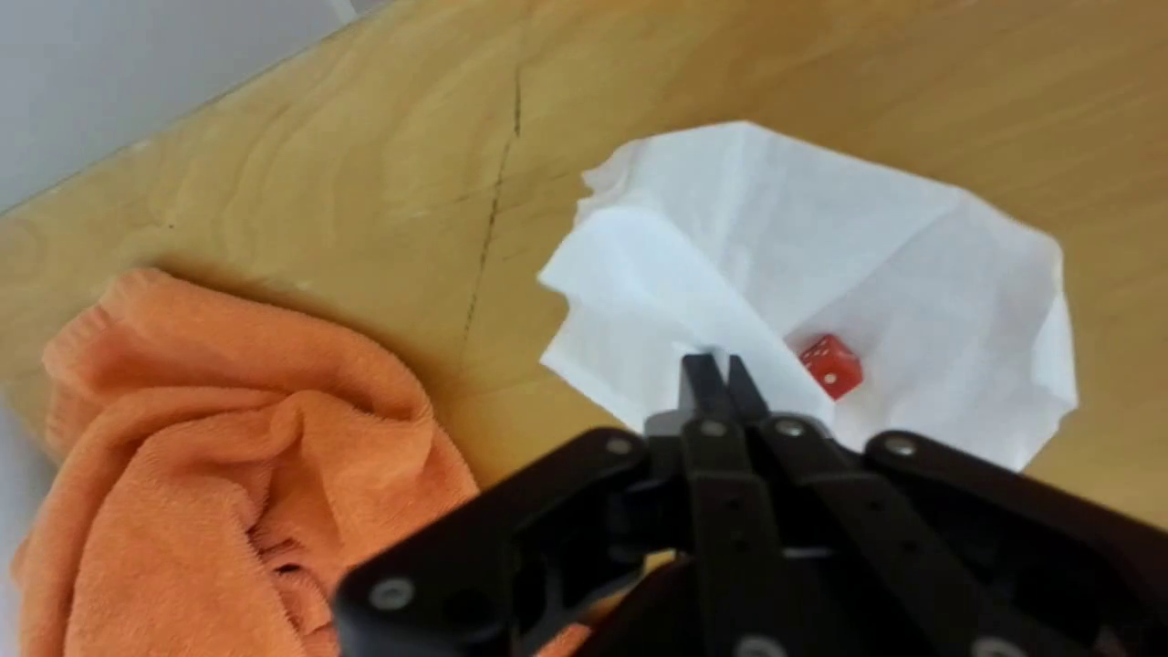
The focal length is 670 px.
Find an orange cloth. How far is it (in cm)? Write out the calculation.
Pixel: (253, 443)
Opposite edges: (64, 463), (464, 463)
Apparent size = 464 - 64 = 400 px
Actual size ~ 16.3 cm
Distance from the camera = focal length * actual size / apparent size = 670 * 16.3 / 400 = 27.3 cm
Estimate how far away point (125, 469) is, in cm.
26.3
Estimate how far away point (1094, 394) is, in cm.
22.0
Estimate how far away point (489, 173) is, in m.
0.238
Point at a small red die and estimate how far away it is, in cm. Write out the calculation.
Pixel: (829, 359)
Opposite edges: (815, 343), (853, 388)
Apparent size = sqrt((853 - 815)**2 + (388 - 343)**2) = 59 px
Actual size ~ 1.9 cm
Distance from the camera = focal length * actual size / apparent size = 670 * 1.9 / 59 = 21.6 cm
